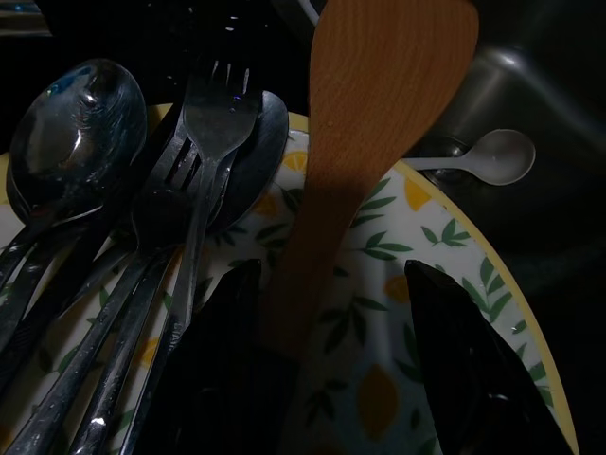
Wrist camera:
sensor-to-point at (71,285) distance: 111 millimetres
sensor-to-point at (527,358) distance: 125 millimetres
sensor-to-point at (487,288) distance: 135 millimetres
